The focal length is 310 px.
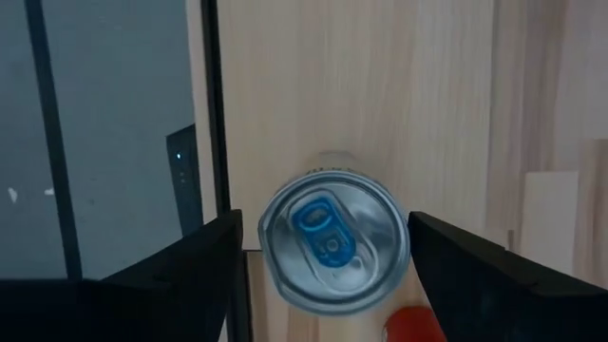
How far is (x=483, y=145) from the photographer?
220mm

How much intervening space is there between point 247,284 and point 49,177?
1.363 meters

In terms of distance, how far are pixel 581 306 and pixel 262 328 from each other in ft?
0.992

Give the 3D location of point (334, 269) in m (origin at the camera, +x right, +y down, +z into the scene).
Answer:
(0.010, 0.032, 0.104)

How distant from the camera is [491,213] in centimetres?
26.9

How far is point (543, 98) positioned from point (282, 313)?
0.990 feet

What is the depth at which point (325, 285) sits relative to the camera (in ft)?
0.344

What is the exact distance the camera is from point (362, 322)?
295 mm

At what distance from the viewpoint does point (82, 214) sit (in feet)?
4.071

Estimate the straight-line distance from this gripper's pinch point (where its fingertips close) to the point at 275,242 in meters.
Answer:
0.022

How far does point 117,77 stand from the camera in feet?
3.811

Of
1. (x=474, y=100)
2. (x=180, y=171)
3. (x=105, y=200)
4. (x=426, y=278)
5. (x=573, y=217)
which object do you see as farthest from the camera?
(x=105, y=200)

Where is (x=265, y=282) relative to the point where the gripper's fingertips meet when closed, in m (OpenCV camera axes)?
(-0.050, 0.087, 0.190)

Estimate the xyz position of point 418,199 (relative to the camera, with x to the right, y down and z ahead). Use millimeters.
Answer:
(84, 19, 229)

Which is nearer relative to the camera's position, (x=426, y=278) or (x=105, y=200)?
(x=426, y=278)

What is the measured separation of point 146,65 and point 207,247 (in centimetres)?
128.6

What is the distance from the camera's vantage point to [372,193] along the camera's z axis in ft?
0.334

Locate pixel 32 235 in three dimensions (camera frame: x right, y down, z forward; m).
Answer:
(-1.145, 0.255, 1.275)

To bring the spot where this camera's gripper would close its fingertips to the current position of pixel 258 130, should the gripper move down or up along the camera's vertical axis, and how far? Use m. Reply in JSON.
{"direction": "up", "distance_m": 0.053}

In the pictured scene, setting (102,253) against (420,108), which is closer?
(420,108)

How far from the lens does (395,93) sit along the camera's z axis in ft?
0.728

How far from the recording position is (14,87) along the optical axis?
3.992 feet

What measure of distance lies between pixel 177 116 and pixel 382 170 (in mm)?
1087

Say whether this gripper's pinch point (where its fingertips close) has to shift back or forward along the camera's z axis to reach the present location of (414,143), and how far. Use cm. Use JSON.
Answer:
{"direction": "forward", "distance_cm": 11.5}

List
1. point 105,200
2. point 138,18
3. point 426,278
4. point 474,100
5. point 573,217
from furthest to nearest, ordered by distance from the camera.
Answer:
point 105,200 > point 138,18 > point 573,217 > point 474,100 > point 426,278

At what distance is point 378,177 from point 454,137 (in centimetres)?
6.1

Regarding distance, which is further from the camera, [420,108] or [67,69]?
[67,69]
